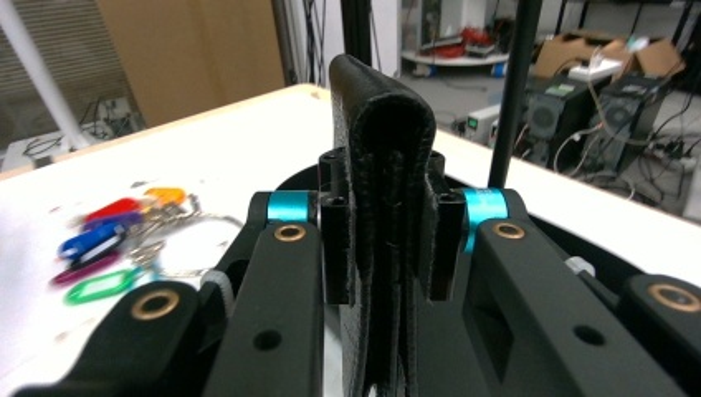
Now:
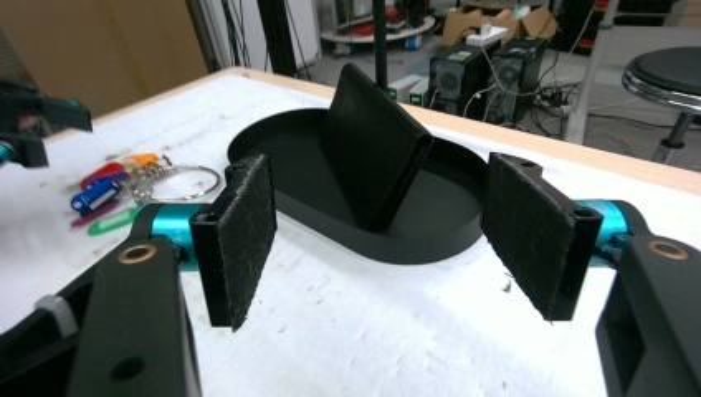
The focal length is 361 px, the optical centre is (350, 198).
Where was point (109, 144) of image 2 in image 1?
[143, 165]
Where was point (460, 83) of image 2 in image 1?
[556, 121]
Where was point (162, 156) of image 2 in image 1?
[190, 195]
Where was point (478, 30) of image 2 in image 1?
[586, 62]
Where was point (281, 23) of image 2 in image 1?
[364, 39]
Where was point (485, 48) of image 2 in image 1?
[592, 84]
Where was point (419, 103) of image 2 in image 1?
[502, 138]
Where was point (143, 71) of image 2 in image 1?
[222, 76]
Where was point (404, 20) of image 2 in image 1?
[493, 45]
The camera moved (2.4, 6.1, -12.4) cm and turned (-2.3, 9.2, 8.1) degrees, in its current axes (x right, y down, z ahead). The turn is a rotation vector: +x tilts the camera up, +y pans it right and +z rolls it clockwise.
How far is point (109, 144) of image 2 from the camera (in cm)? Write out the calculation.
In image 1: (143, 165)
Lens distortion: small
Corrected for the turn = (143, 165) rotated by (2.3, -9.2, -8.1) degrees = (53, 183)
Parallax in x = 53 - 109 = -56 px
Pixels from centre = 53 - 350 = -297 px
Depth = (focal length * move right - pixels from centre * move ahead) / parallax = (361 * 2.4 - (-297) * (-12.4)) / (-56) = (866.4 - 3682.8) / (-56) = -2816.4 / (-56) = 50.3 cm
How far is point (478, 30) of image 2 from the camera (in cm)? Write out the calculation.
In image 1: (586, 62)
Lens distortion: small
Corrected for the turn = (586, 62) rotated by (2.3, -9.2, -8.1) degrees = (493, 31)
Parallax in x = 493 - 478 = 15 px
Pixels from centre = 493 - 350 = 143 px
Depth = (focal length * move right - pixels from centre * move ahead) / parallax = (361 * 2.4 - 143 * (-12.4)) / 15 = (866.4 - (-1773.2)) / 15 = 2639.6 / 15 = 176.0 cm
